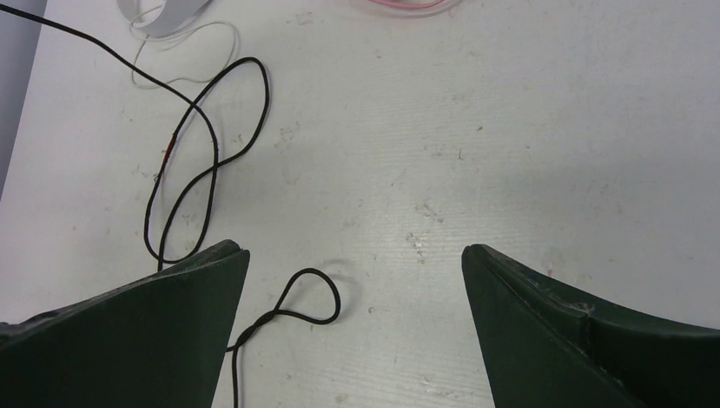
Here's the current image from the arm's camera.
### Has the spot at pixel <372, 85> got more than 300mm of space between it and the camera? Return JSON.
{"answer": true}

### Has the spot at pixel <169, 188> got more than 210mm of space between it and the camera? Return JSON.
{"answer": true}

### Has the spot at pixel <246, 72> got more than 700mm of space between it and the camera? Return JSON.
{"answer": false}

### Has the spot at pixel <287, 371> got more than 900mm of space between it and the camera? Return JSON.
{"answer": false}

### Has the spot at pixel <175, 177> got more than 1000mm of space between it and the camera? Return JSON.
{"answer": false}

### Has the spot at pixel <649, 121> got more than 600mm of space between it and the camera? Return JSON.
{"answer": false}

